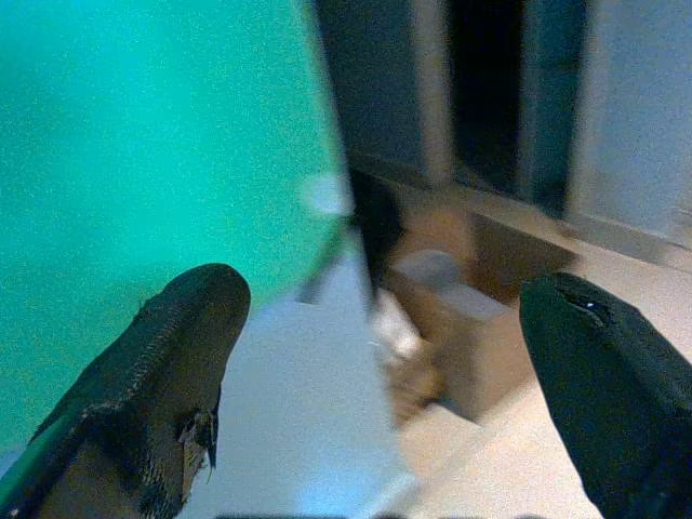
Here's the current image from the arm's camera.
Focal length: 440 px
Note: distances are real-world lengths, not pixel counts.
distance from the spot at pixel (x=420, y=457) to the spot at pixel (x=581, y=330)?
~33.9in

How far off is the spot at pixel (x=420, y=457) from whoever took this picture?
~33.4in

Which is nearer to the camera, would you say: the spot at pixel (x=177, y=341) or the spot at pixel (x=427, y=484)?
the spot at pixel (x=177, y=341)

